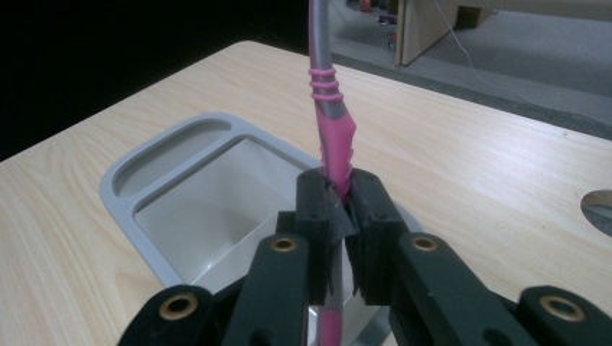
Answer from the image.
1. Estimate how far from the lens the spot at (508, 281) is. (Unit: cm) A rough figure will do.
20
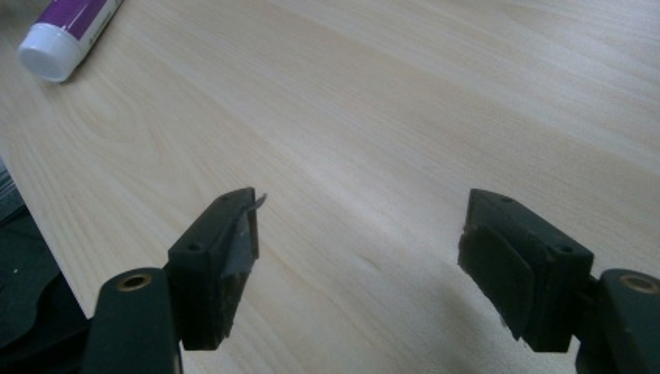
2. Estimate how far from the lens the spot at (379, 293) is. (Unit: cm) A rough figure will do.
13
